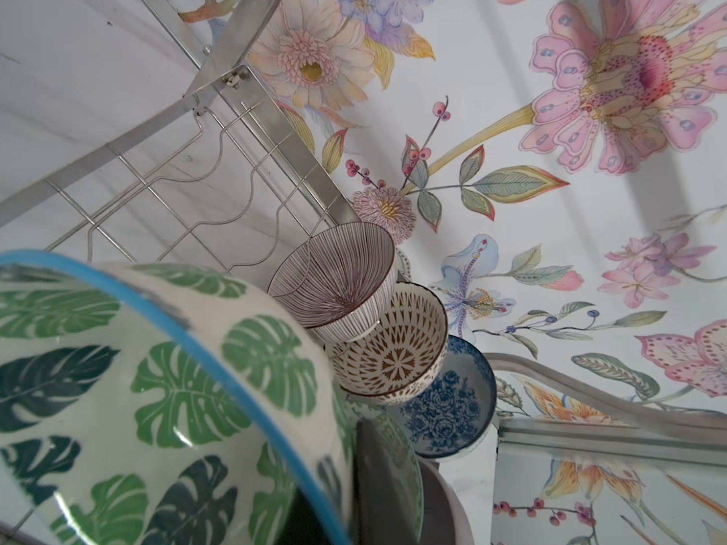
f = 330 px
What's the distance to pixel (646, 41) from the camera position? (in meters)
The estimated depth of pixel (646, 41) from the camera is 0.243m.
How far is pixel (595, 370) from pixel (726, 500)? (in meters)
From pixel (595, 370) to pixel (726, 500) it is 0.189m.
What's the depth to pixel (595, 370)? (in meters)
The camera is separated from pixel (595, 370) by 0.494m.
Which lies at a shorter distance from the camera: pixel (589, 47) or pixel (351, 124)?
Measured from the camera, the closer of pixel (589, 47) and pixel (351, 124) is pixel (589, 47).
